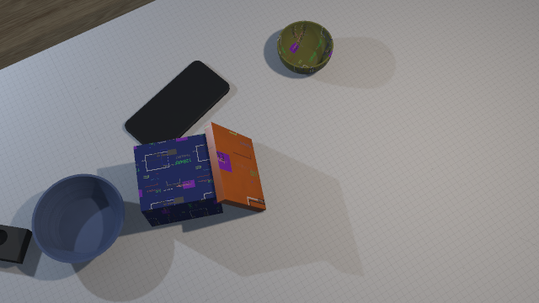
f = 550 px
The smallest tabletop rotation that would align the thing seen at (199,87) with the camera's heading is 41 deg.
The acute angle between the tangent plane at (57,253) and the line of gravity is 26 deg.
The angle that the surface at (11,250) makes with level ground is 0 deg.
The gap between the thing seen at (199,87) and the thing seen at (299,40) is 8.7 centimeters.
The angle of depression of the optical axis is 67 deg.
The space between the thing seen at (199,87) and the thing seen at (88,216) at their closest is 8.1 centimeters.
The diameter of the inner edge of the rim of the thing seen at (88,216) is 11.5 centimeters.
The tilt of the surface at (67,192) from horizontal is 63 deg.
